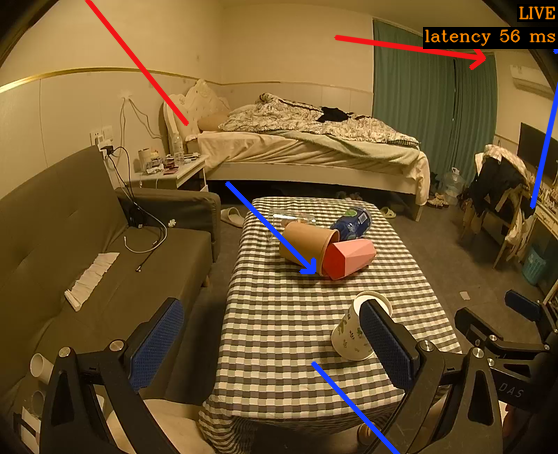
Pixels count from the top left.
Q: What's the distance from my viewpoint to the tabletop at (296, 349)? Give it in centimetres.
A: 26.4
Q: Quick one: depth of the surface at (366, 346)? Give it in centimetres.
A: 22.5
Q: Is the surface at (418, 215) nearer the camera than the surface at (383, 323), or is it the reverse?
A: surface at (383, 323)
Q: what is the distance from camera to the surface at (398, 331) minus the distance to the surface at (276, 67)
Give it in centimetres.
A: -210.3
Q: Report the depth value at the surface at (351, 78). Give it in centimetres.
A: 215.7
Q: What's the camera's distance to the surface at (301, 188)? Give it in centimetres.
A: 179.8
